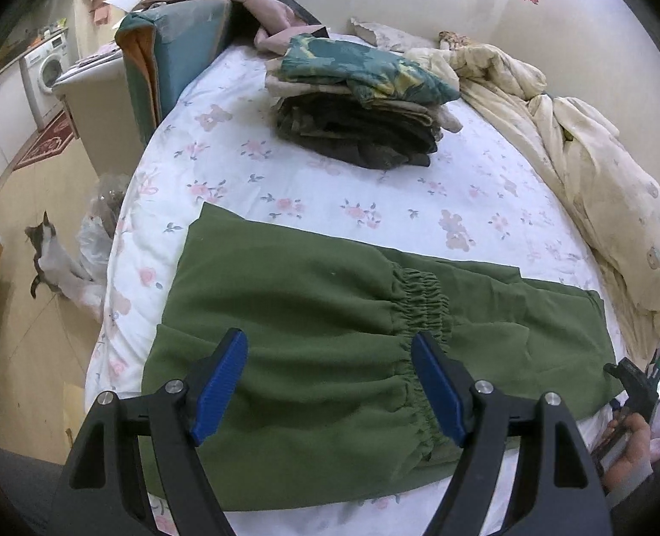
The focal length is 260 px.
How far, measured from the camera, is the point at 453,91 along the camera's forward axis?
318mm

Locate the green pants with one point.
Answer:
[310, 332]

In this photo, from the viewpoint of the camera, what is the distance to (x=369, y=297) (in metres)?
0.199

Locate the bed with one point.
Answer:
(369,196)

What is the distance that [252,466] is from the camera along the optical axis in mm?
131

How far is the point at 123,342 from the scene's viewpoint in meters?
0.169

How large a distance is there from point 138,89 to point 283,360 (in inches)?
17.36

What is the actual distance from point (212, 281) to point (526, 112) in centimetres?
106.4

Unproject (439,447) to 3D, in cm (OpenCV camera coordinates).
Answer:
(9.1, 14.9, 16.8)

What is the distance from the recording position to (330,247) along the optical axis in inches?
8.03

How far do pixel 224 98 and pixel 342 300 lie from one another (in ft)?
1.396

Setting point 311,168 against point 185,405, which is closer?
point 185,405

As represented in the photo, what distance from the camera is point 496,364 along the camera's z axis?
0.231 metres

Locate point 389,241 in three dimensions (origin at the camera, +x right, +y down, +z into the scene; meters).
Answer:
(0.072, -0.032, 0.314)

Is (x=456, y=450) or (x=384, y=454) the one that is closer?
(x=384, y=454)

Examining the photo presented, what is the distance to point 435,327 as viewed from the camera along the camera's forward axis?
20.3 centimetres

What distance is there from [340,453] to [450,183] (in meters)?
0.431

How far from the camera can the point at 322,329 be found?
0.606 ft

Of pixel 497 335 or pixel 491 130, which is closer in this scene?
pixel 497 335
